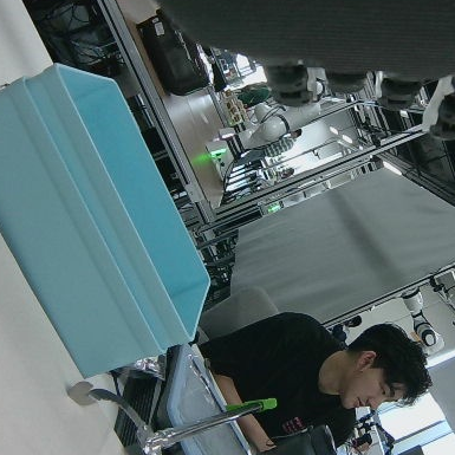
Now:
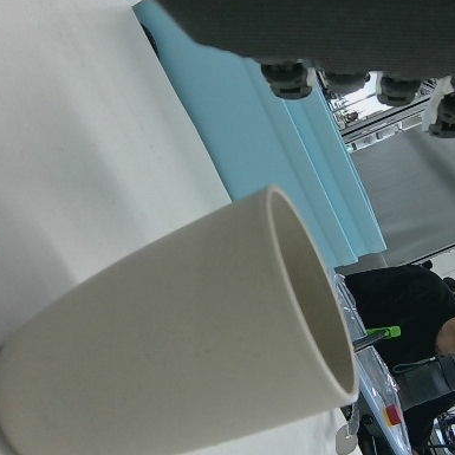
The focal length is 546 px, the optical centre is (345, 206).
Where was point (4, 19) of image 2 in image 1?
out of view
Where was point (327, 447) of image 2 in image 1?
out of view
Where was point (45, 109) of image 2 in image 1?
out of view
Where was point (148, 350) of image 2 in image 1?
out of view
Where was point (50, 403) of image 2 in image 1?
out of view
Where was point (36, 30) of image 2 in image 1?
out of view
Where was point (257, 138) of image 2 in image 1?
[61, 242]
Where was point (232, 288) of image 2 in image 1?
out of view
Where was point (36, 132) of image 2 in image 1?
out of view
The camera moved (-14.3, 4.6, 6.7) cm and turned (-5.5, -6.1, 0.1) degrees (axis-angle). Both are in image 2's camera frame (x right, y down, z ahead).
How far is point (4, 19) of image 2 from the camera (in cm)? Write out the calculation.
In image 1: out of view, so can't triangulate
Depth ≈ 26.9 cm
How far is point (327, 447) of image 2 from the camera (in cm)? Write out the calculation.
In image 1: out of view, so can't triangulate
Depth ≈ 50.8 cm
